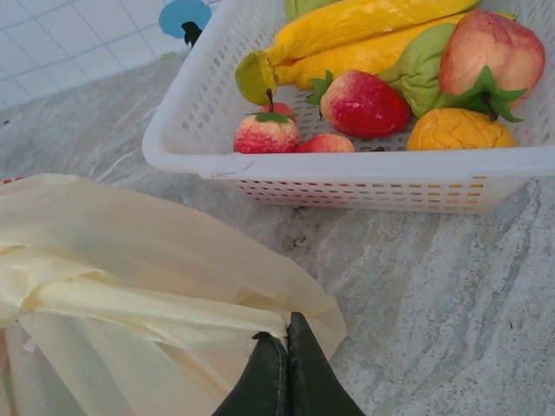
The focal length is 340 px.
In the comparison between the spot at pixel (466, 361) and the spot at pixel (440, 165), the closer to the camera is the spot at pixel (440, 165).
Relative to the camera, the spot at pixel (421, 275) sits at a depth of 22.8 cm.
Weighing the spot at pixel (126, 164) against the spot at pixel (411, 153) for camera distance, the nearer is the spot at pixel (411, 153).
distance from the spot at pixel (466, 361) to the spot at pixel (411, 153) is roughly 12.9 cm
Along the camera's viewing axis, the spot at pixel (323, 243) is 26.6 cm out.
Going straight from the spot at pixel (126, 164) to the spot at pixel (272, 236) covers 23.7 cm.
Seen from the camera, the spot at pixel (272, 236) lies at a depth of 28.5 cm.
